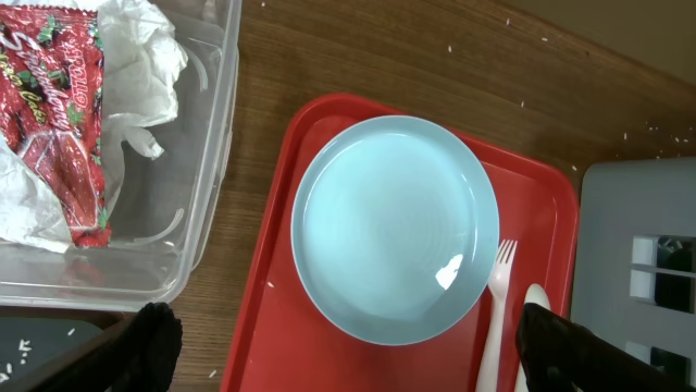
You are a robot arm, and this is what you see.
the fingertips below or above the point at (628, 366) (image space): above
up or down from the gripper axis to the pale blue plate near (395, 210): down
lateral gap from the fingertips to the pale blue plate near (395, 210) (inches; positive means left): -1.6
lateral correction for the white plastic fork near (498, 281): right
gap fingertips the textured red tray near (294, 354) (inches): 8.1
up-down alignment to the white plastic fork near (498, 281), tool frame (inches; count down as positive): 5.6
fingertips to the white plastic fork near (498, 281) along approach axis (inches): 7.4
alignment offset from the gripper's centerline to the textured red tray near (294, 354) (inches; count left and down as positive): [1.7, 6.3]
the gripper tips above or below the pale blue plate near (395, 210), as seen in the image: below
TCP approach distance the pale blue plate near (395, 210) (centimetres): 19.7
